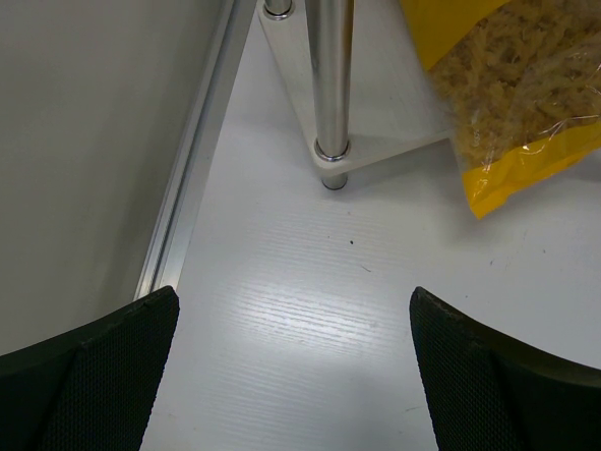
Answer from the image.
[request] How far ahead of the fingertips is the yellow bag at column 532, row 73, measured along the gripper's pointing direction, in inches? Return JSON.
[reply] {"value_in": 8.1}
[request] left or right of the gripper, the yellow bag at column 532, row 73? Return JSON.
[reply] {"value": "right"}
